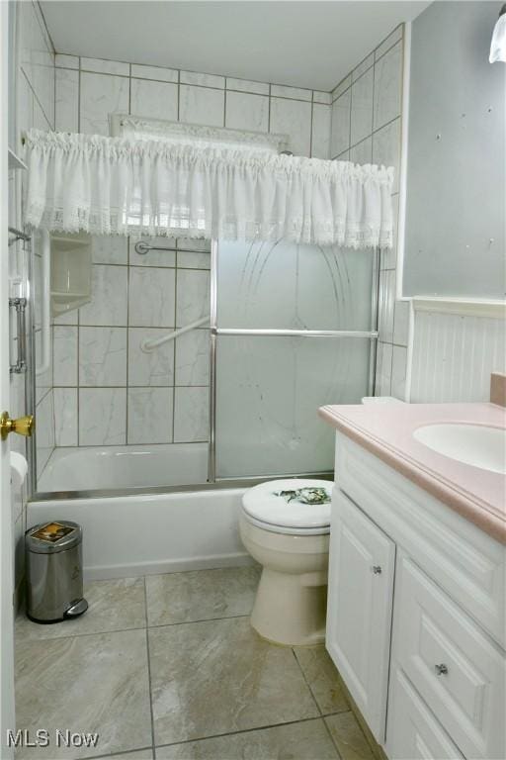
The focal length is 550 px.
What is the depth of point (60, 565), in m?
1.988
